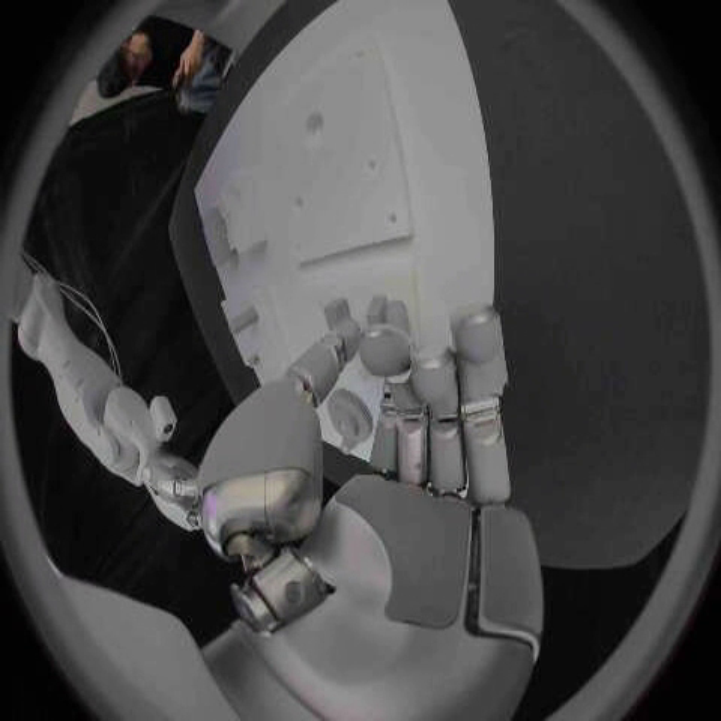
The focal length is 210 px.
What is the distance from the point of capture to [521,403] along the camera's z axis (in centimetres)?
13.8

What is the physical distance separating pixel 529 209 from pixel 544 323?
61 millimetres

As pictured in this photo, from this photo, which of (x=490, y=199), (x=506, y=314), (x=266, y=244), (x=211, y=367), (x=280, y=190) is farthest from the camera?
(x=211, y=367)

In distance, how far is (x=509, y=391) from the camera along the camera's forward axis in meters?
0.142

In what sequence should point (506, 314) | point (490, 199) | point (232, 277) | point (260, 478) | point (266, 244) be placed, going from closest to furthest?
point (260, 478) < point (490, 199) < point (506, 314) < point (266, 244) < point (232, 277)

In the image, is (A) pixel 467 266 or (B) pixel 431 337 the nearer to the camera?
(A) pixel 467 266

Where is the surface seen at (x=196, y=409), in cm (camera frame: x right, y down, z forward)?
(-112.8, 26.3, 107.4)

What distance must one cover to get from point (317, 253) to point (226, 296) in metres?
0.251

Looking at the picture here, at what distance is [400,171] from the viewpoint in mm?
106

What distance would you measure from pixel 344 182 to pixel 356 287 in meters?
0.065

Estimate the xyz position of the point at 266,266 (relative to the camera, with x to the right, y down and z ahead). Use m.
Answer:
(-0.112, -0.086, 0.209)

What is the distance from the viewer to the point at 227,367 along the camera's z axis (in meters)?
0.505

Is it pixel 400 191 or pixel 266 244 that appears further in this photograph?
pixel 266 244

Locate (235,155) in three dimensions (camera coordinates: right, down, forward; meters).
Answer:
(-0.145, -0.183, 0.156)

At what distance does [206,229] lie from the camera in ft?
0.618

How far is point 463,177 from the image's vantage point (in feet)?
0.311

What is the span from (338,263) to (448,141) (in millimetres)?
110

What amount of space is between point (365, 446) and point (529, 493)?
0.705 feet

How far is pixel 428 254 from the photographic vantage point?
12.6 centimetres

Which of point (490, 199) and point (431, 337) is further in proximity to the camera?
point (431, 337)

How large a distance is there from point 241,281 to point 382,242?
221 millimetres

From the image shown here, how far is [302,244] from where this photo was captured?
6.44 inches

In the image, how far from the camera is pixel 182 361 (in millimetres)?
935
